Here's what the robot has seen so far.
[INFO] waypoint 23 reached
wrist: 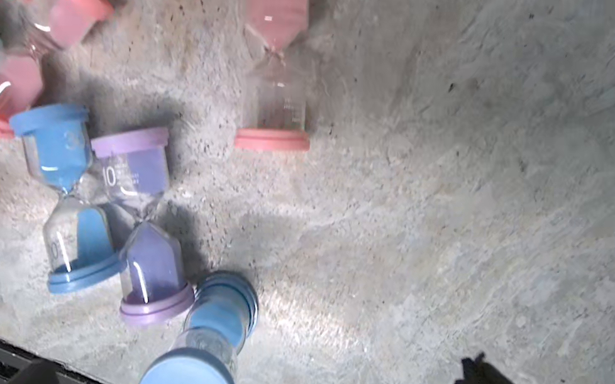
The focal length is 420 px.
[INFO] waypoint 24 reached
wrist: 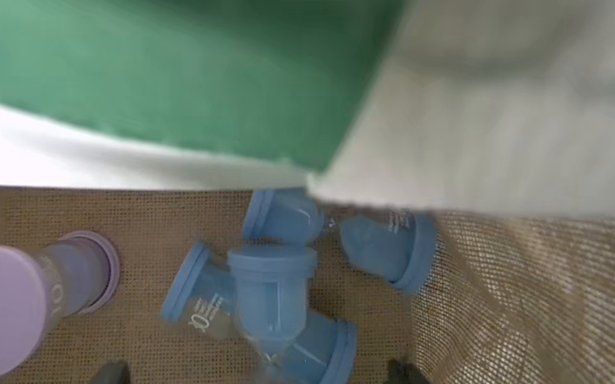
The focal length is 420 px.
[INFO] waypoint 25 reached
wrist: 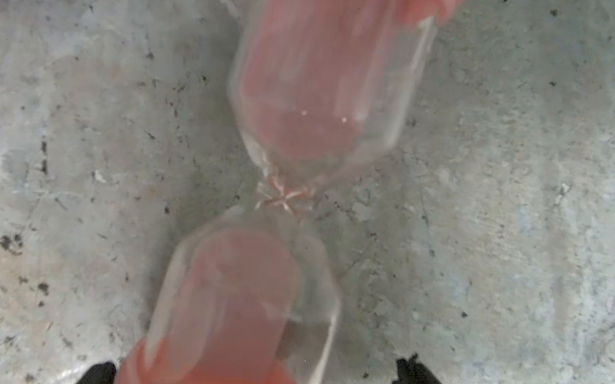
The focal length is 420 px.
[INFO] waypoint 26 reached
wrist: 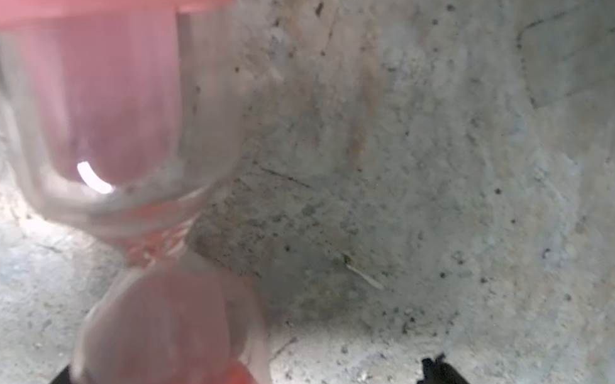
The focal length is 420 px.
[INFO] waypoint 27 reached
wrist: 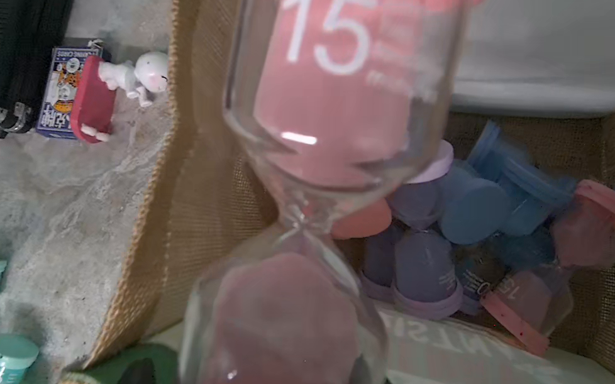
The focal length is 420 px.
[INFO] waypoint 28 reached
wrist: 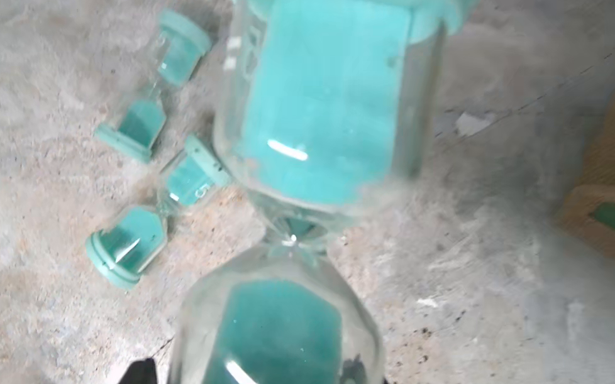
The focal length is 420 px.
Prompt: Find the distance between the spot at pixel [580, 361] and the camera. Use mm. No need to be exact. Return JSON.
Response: {"value_mm": 277}

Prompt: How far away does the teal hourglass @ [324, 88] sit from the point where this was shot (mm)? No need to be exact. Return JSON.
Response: {"value_mm": 72}

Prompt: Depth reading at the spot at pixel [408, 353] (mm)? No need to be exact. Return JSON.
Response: {"value_mm": 279}

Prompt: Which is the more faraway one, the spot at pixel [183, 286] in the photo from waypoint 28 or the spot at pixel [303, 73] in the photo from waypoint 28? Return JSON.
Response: {"value": "spot at pixel [183, 286] in the photo from waypoint 28"}

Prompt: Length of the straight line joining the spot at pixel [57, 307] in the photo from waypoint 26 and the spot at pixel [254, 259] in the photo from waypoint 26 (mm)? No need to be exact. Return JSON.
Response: {"value_mm": 49}

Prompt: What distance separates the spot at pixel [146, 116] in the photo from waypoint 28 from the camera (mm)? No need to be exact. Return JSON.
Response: {"value_mm": 290}

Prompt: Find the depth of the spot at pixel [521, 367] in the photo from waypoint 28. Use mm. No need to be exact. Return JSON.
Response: {"value_mm": 277}

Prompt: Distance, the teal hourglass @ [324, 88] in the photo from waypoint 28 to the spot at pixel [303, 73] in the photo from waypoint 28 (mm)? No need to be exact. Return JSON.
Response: {"value_mm": 4}

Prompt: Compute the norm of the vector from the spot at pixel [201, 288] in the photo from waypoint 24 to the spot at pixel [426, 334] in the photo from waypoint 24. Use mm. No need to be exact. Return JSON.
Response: {"value_mm": 125}

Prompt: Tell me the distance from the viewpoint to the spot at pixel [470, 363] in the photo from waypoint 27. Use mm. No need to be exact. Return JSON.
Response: {"value_mm": 216}

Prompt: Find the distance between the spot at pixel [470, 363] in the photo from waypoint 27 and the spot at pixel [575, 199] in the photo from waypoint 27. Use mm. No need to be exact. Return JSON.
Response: {"value_mm": 129}

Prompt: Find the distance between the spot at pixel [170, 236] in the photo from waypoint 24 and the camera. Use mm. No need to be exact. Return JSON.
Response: {"value_mm": 245}

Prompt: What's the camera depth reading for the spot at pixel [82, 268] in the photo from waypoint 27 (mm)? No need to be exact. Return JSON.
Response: {"value_mm": 389}

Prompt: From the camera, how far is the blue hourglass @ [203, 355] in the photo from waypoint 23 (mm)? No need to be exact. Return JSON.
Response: {"value_mm": 197}

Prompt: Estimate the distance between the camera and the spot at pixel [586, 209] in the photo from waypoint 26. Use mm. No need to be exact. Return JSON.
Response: {"value_mm": 123}

